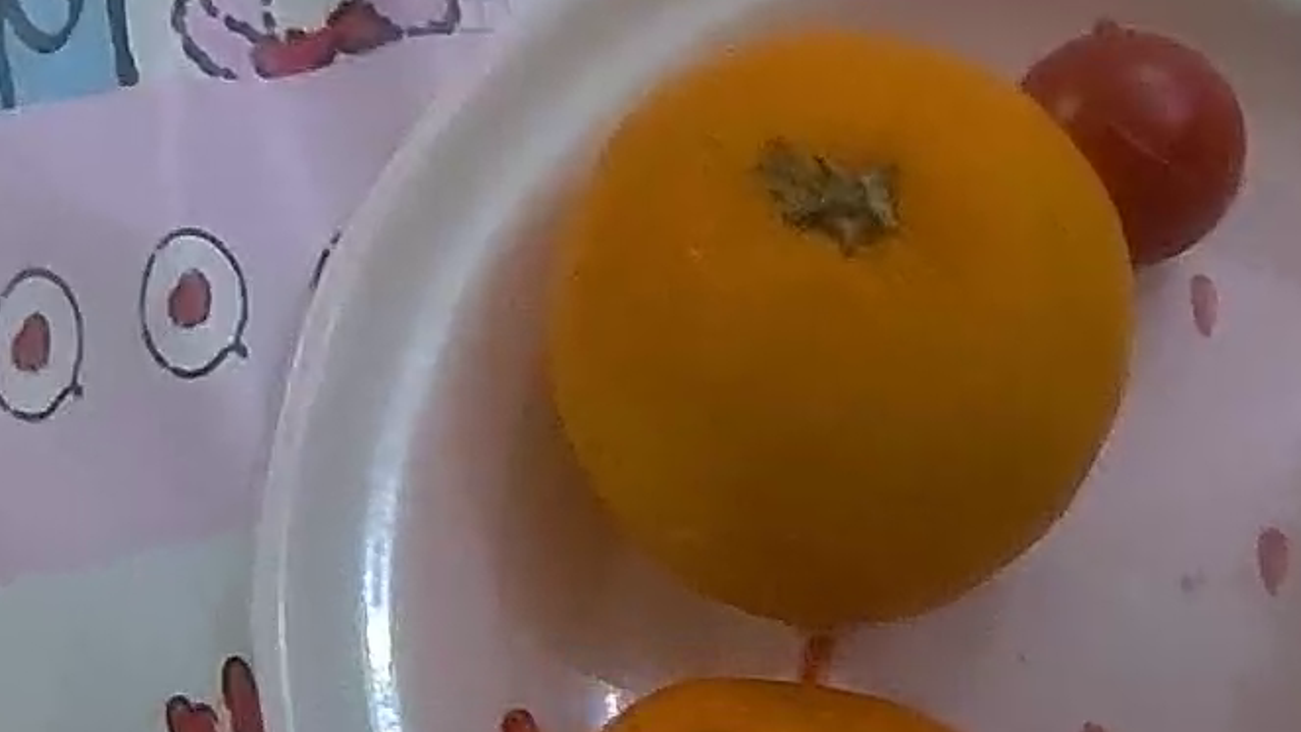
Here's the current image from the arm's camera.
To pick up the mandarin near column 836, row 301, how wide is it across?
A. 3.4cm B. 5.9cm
B
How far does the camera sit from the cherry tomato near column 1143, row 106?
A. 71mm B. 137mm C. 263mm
B
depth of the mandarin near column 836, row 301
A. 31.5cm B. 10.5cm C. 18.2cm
B
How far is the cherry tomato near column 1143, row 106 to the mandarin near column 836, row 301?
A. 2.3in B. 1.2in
A
